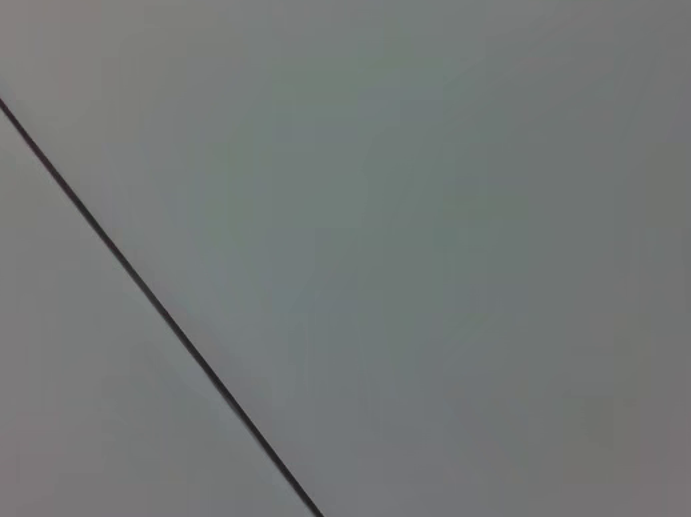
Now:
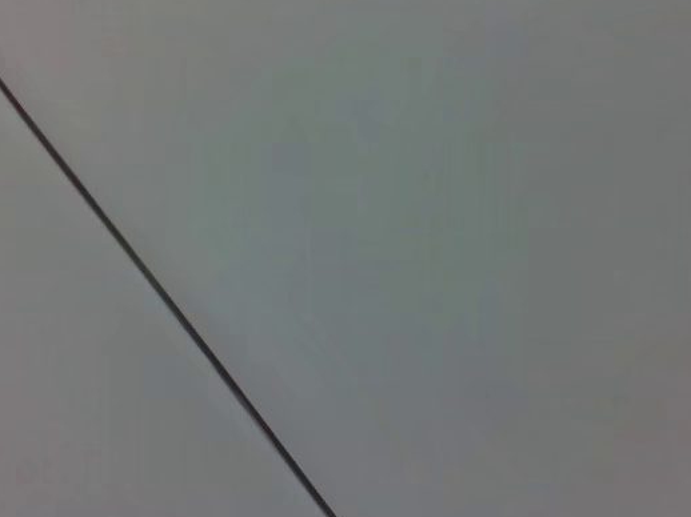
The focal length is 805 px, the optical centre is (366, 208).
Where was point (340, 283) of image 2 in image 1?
[323, 295]
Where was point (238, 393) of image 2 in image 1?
[229, 398]
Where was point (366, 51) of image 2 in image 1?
[344, 85]
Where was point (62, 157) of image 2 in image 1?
[66, 184]
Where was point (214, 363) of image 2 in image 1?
[207, 370]
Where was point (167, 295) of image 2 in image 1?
[164, 308]
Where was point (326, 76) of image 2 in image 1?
[308, 108]
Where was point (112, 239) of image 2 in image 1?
[113, 257]
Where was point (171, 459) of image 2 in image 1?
[168, 459]
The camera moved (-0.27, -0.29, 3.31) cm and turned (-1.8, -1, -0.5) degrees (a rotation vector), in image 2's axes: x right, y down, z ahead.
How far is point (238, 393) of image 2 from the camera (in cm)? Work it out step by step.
In image 1: (229, 398)
Lens distortion: small
Corrected for the turn = (229, 398) rotated by (1.8, 1, 0.5) degrees = (243, 370)
Disparity in y = 370 - 393 = -23 px
Pixels from centre = 370 - 208 = 162 px
Depth = (focal length × move down - pixels from centre × move ahead) / disparity = (805 × (-0.29) - 162 × 3.31) / (-23) = (-233.45 - 536.22) / (-23) = -769.67 / (-23) = 33.5 cm
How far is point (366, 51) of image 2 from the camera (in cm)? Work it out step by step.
In image 1: (344, 85)
Lens distortion: small
Corrected for the turn = (344, 85) rotated by (1.8, 1, 0.5) degrees = (359, 59)
Disparity in y = 59 - 51 = 8 px, too small to triangulate
Depth ≈ 33.7 cm
